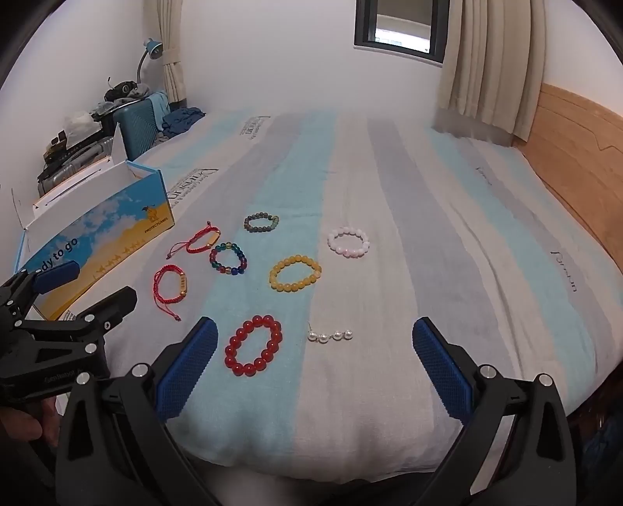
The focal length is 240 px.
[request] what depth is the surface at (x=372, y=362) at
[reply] approx. 245 millimetres
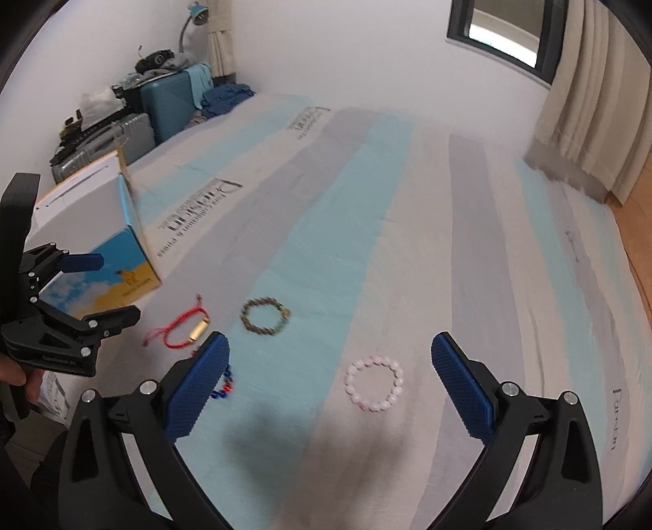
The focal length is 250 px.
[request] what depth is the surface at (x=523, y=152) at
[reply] approx. 779 millimetres
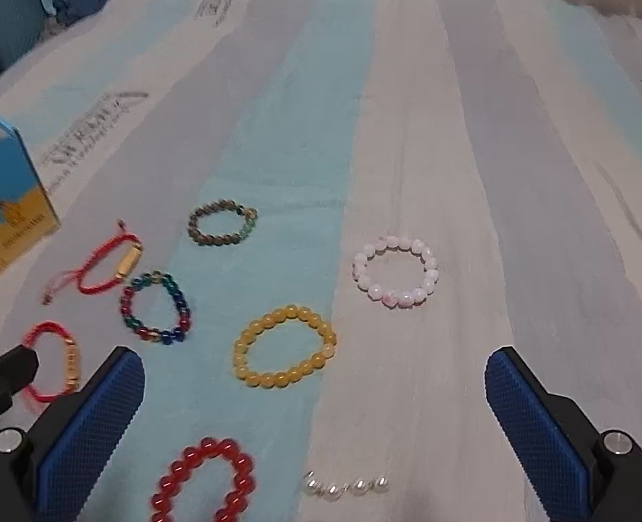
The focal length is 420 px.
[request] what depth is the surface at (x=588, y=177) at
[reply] approx. 430 millimetres
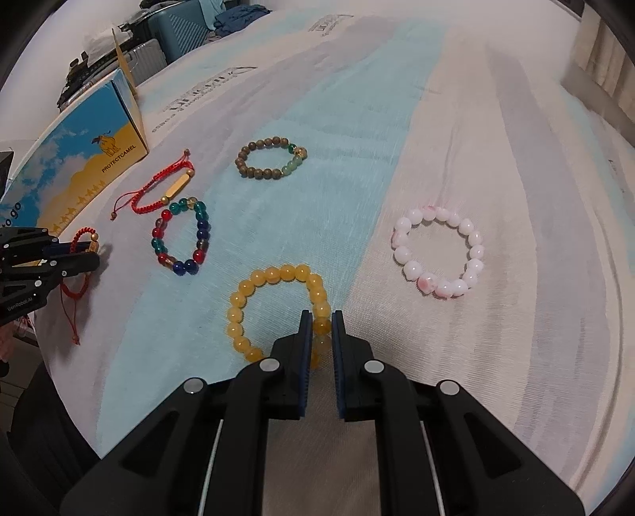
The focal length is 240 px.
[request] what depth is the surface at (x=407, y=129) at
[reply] approx. 233 millimetres
